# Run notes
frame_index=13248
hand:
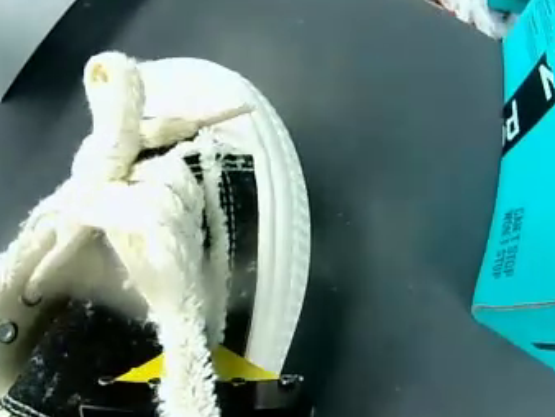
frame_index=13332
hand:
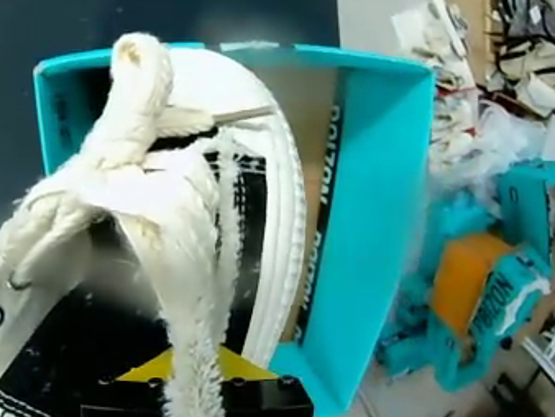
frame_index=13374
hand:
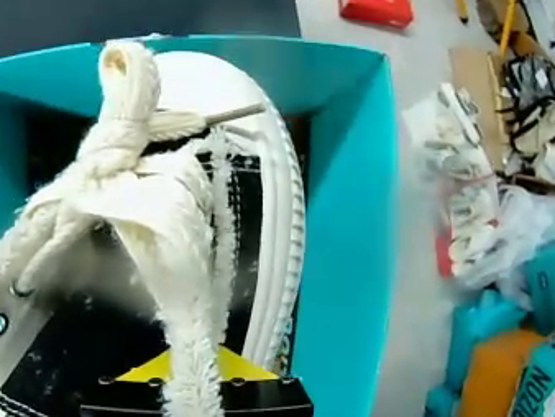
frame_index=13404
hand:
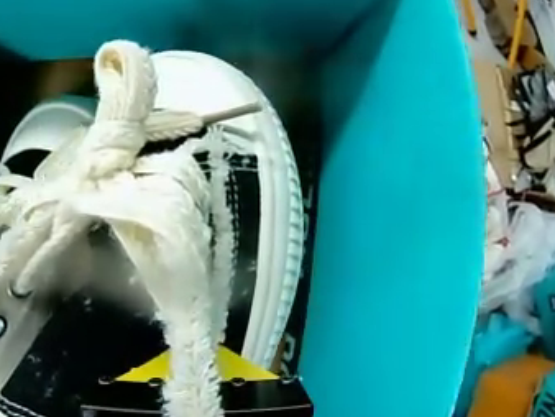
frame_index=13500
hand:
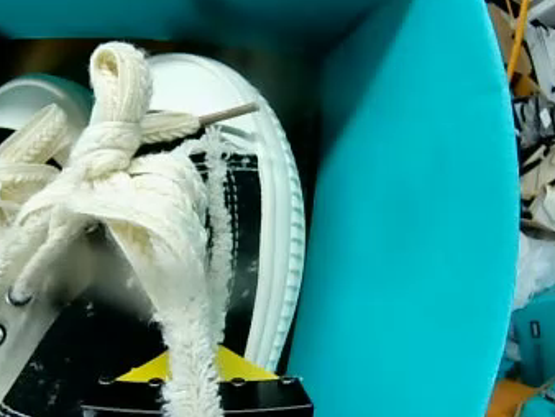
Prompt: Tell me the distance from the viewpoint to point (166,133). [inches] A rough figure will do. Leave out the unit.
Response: 5

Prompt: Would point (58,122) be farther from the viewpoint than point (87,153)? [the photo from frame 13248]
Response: yes

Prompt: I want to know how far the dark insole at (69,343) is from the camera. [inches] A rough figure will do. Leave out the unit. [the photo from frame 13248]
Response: 4

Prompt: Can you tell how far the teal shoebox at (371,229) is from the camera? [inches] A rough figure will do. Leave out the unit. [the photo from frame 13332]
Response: 13

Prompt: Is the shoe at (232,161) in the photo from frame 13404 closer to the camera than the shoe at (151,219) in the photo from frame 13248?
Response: no

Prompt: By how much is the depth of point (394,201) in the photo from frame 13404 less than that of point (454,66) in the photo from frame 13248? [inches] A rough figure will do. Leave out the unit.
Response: 4

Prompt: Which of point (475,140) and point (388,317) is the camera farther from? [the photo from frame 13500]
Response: point (388,317)

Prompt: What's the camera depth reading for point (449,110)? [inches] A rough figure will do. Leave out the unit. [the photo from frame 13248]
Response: 10

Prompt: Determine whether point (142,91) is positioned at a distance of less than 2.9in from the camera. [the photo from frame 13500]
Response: no

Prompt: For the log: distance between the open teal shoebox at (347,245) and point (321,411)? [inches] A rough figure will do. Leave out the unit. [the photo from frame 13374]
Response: 6

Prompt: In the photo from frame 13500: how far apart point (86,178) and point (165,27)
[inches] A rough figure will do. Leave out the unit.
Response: 6

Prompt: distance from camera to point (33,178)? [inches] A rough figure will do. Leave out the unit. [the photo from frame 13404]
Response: 6

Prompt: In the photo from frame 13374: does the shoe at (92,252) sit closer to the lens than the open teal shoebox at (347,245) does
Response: yes

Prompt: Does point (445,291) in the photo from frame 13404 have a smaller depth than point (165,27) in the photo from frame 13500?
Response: yes

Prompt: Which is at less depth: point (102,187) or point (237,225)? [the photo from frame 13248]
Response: point (102,187)

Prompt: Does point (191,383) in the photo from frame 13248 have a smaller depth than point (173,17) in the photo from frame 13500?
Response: yes

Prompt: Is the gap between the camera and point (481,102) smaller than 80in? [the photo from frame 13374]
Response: yes

